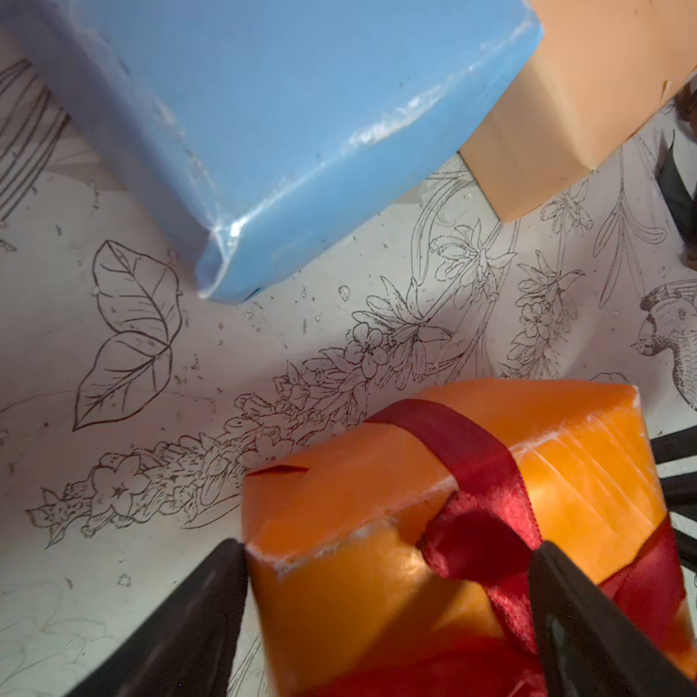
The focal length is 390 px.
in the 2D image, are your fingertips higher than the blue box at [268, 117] no
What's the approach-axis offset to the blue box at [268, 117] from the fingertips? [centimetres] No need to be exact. about 5 centimetres
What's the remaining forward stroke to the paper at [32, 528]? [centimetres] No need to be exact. about 3 centimetres
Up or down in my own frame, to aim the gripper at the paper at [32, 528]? down
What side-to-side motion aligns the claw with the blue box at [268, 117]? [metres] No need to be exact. left 0.03 metres
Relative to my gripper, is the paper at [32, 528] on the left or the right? left
